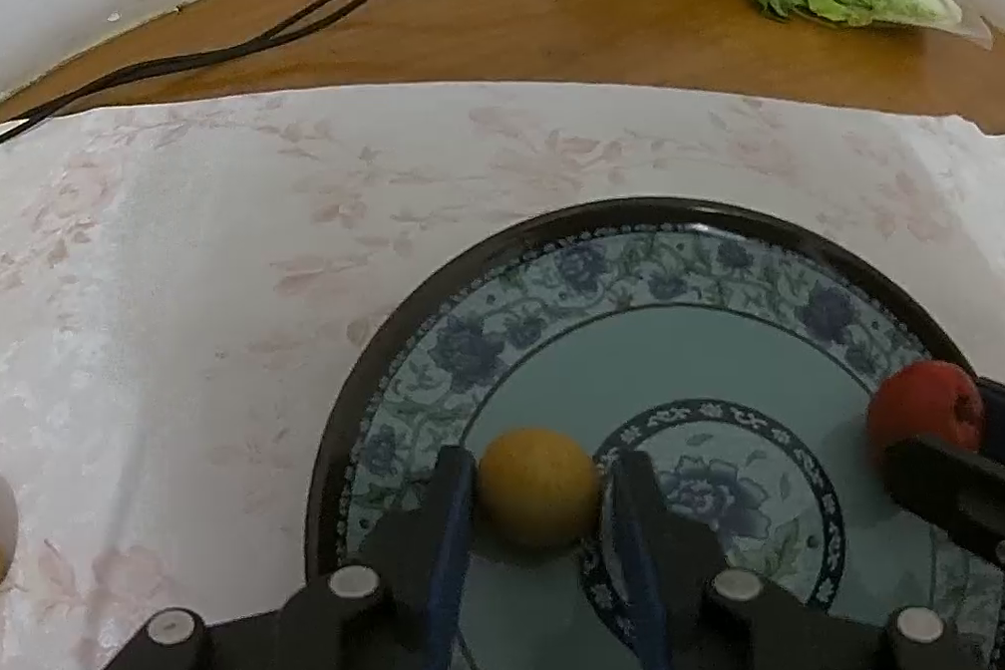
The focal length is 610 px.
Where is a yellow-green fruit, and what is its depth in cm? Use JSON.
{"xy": [533, 477], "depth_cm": 11.1}
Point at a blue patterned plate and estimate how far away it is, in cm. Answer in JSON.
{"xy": [722, 342], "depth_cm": 15.7}
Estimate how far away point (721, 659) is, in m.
0.067
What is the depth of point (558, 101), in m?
0.228
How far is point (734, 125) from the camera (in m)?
0.226
